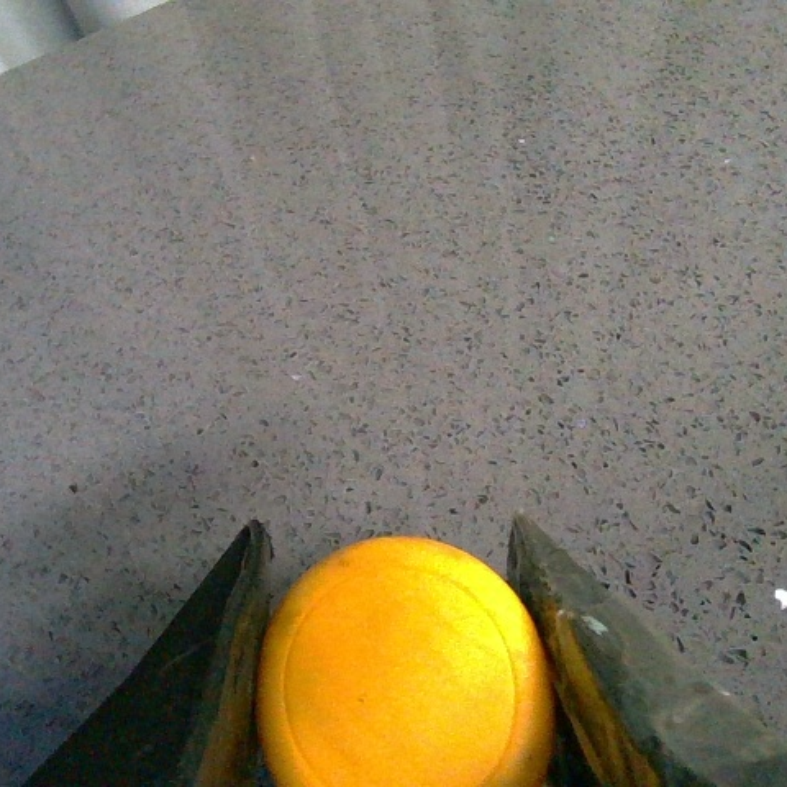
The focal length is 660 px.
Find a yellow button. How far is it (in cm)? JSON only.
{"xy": [402, 668], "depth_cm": 7.5}
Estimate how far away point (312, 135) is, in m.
0.282
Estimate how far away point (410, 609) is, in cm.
7.9
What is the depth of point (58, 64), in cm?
37.6
